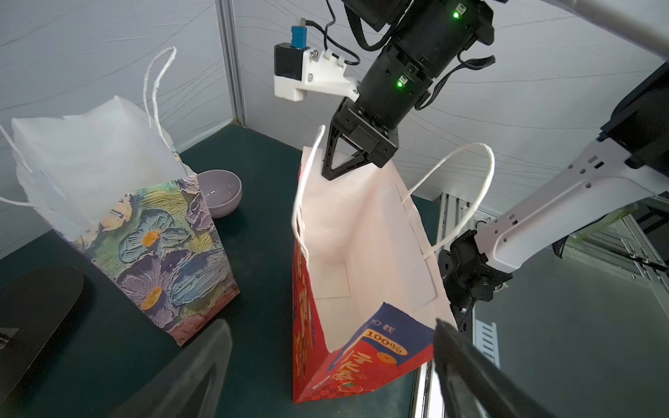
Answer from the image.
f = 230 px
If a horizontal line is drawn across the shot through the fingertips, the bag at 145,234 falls above it.
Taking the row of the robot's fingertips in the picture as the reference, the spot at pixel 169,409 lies below it.
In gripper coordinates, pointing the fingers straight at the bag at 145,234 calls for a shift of 19 cm to the left and 5 cm down.
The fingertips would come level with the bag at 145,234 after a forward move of 14 cm.
